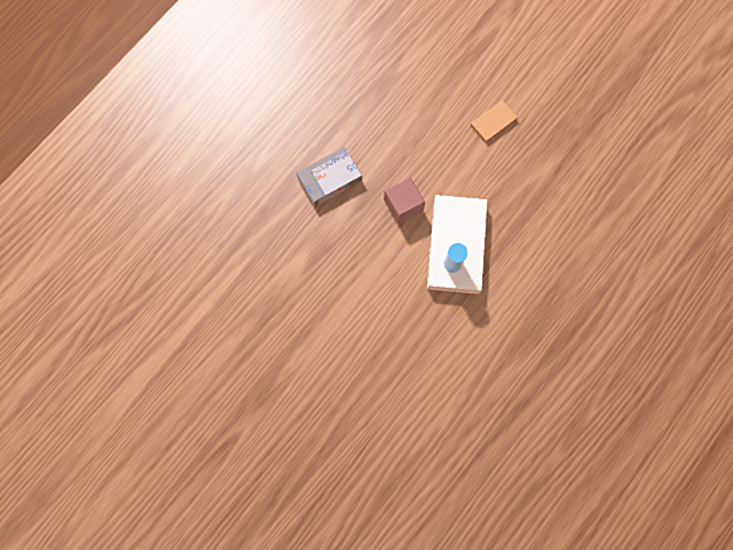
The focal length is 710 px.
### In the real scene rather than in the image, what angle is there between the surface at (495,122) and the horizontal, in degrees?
0°

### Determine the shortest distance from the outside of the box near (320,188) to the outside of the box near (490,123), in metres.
0.153 metres

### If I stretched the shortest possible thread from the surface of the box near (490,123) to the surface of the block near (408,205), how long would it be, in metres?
0.110 metres

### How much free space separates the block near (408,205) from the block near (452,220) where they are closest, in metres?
0.012 metres

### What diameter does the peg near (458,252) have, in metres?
0.022 metres

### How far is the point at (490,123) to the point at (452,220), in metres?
0.140 metres

